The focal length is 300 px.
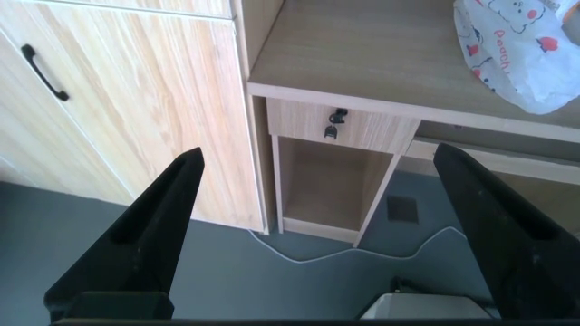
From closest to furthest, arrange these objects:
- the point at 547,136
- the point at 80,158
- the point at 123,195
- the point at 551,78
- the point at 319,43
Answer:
the point at 551,78 < the point at 547,136 < the point at 319,43 < the point at 80,158 < the point at 123,195

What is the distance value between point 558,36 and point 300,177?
2.613ft

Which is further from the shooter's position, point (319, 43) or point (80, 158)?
point (80, 158)

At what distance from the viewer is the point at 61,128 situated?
75.6cm

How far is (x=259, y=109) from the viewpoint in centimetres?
62.9

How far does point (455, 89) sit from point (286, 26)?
368 mm

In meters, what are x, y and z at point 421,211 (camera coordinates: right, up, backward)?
(0.529, -0.162, -1.179)

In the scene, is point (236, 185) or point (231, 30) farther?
point (236, 185)

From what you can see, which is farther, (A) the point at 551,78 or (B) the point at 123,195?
(B) the point at 123,195

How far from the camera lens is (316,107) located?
0.564m

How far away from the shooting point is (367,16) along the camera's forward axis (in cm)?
68.5

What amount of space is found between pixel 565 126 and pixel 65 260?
1.424m

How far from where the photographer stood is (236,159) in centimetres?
72.6

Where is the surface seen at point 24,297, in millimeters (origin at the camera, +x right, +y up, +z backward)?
(-866, -415, -980)

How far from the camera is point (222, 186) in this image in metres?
0.837

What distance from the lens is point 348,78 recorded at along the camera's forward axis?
551mm

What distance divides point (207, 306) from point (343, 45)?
87.0 centimetres

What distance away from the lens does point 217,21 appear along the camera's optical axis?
18.02 inches

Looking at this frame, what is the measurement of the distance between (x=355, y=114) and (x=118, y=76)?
47.0 cm

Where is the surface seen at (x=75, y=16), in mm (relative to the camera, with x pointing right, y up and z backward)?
(-358, 260, -496)

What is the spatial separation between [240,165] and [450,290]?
83.1 centimetres

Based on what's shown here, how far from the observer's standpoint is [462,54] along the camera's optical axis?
1.966ft

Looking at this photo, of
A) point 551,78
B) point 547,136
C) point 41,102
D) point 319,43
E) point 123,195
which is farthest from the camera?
point 123,195
